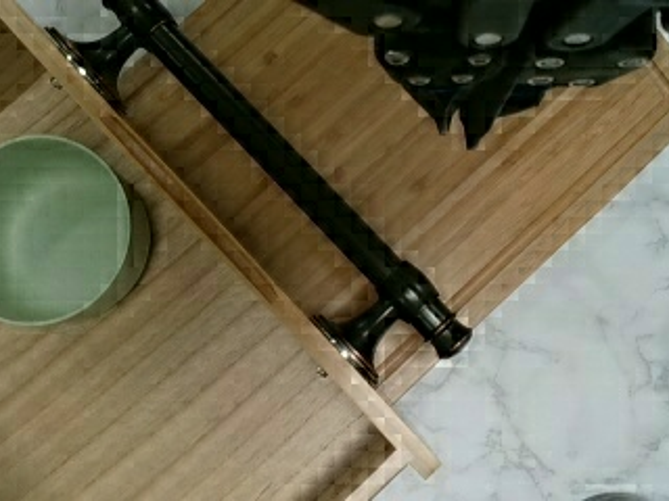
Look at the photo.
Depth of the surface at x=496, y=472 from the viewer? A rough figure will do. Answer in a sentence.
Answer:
That's 43 centimetres.
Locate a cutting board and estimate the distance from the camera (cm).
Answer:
x=511, y=136, 44 centimetres
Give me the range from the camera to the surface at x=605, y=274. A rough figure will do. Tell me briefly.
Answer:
Somewhere near 45 centimetres.
